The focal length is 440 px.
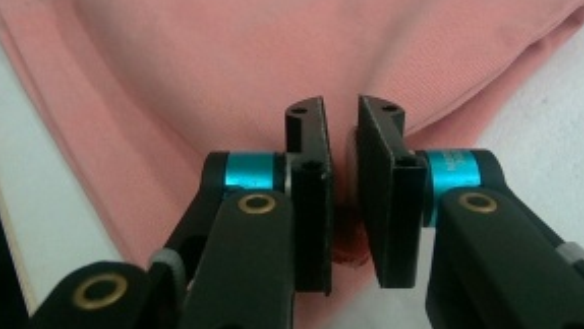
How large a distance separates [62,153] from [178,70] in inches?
1.96

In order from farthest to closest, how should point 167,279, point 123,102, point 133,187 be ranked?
point 123,102
point 133,187
point 167,279

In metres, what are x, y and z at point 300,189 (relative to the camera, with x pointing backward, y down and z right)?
(-0.082, 0.005, 0.002)

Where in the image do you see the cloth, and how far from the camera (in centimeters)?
[273, 7], 18.2 centimeters

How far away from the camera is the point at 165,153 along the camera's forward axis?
5.67 inches

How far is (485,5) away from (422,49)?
0.126 ft

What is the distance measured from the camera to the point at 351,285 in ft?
0.359

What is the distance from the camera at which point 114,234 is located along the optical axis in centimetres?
13.4

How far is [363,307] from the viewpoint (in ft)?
0.380

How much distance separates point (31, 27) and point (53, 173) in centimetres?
8.5

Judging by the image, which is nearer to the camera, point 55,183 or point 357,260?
point 357,260

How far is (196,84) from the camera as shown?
148mm

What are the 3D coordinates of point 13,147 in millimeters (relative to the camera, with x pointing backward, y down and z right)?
(-157, -6, -99)

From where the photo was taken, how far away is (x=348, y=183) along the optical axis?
11.6cm

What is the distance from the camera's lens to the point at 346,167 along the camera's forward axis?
11.9cm

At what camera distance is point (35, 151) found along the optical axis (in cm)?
15.5

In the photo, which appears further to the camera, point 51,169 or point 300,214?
point 51,169

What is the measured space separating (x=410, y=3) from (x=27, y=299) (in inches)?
6.50
